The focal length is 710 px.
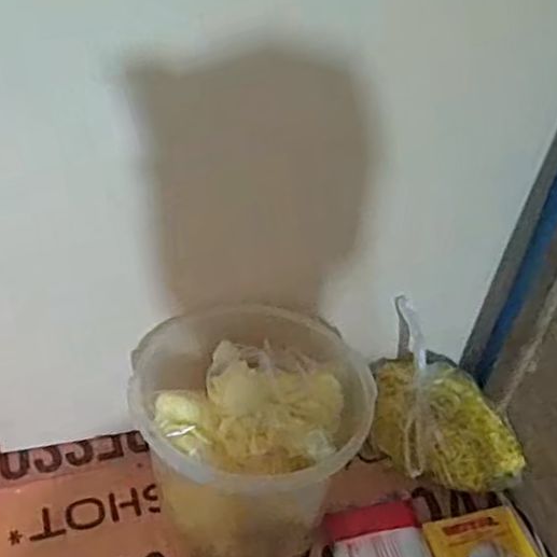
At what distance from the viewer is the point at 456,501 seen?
92.1 centimetres

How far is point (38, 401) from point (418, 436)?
0.475 m

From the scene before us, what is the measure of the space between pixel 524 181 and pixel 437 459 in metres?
0.361

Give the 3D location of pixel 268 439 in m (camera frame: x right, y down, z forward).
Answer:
(-0.010, 0.157, 0.688)

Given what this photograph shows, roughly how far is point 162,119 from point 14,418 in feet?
1.387

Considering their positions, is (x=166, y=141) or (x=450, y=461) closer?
(x=166, y=141)

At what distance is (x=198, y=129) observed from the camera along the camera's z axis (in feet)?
2.414

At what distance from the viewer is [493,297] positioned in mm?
984

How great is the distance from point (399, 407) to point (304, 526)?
0.195 m

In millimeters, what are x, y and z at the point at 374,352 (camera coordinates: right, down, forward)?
(137, 107, 1018)

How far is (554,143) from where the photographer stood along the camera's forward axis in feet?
2.809

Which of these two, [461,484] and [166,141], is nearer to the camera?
[166,141]

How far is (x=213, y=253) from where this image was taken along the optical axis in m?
0.802

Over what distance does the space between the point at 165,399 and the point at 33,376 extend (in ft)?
0.778

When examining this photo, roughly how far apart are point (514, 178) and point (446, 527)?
44.0cm

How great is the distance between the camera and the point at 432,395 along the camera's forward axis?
89.8 centimetres

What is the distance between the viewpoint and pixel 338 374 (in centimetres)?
81.2

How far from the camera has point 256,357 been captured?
2.505ft

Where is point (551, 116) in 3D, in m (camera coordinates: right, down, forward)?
(0.318, -0.188, 0.845)

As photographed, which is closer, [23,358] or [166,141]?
[166,141]

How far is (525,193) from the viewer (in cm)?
89.9
